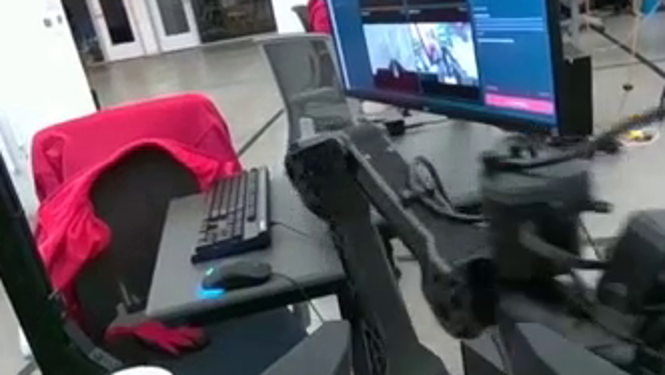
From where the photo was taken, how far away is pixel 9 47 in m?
3.971

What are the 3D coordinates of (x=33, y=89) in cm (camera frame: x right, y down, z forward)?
(-179.7, -58.2, 406.2)

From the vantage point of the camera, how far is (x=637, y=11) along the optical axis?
19.401 ft

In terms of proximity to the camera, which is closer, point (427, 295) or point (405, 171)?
point (427, 295)

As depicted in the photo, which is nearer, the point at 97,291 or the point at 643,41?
the point at 97,291

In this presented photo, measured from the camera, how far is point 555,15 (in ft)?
2.899

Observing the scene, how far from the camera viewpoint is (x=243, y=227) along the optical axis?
1.284 metres

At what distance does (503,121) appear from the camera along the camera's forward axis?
104.2 cm

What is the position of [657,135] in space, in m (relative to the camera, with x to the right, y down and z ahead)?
(2.051, -0.327, 3.998)

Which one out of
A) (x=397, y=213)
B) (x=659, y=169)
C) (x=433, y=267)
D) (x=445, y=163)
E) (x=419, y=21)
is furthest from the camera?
(x=659, y=169)

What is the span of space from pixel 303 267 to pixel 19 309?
54.7 cm

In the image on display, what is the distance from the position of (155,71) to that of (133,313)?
4.231 metres

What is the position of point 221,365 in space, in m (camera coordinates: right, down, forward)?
(-0.266, 0.430, 1.551)

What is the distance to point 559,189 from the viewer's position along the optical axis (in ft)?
1.224

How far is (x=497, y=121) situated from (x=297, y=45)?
1.789m

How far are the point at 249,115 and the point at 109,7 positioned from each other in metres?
1.886

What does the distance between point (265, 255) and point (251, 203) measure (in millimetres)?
228

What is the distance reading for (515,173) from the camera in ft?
1.307

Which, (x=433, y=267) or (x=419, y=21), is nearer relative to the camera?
(x=433, y=267)

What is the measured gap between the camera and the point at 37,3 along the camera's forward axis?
13.427 ft

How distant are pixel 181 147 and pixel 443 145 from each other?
0.698 m

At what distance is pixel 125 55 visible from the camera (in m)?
5.822

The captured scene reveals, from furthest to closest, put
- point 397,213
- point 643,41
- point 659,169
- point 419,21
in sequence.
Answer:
point 643,41 → point 659,169 → point 419,21 → point 397,213
